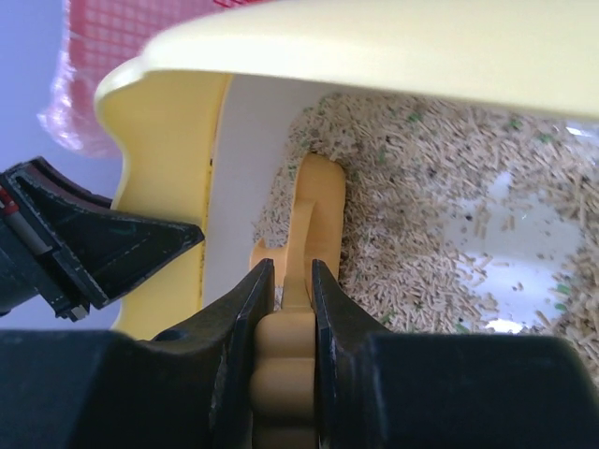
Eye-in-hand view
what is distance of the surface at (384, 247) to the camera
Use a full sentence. The range from the camera to the surface at (384, 247) is 23.6 centimeters.
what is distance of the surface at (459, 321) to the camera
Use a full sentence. The range from the camera to the surface at (459, 321) is 19.4 centimeters.
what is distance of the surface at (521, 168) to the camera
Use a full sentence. The range from the camera to the surface at (521, 168) is 16.8 centimeters.
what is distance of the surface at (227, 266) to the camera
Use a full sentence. The range from the camera to the surface at (227, 266) is 31.3 centimeters.
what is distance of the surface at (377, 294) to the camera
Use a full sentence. The range from the camera to the surface at (377, 294) is 23.9 centimeters.
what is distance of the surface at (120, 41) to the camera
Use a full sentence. The range from the camera to the surface at (120, 41) is 31.3 centimeters.
